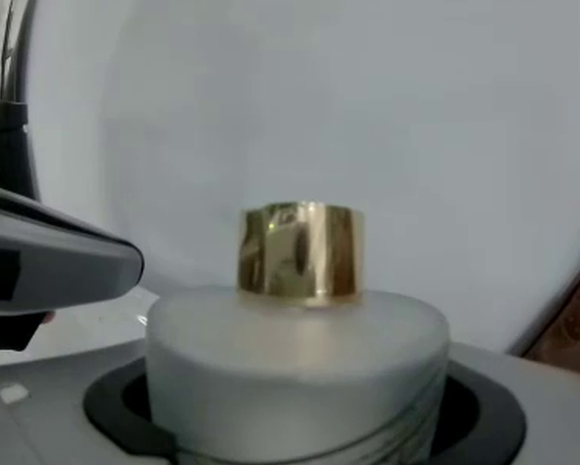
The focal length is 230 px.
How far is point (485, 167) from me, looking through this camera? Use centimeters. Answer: Approximately 7.9cm.
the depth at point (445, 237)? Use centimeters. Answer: It's roughly 9.5cm from the lens.
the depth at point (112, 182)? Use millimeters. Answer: Around 202mm.
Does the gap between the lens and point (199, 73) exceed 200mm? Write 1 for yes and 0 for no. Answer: 0
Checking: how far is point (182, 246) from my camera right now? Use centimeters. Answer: 17.8cm.
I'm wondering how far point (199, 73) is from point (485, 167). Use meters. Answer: Approximately 0.165m.
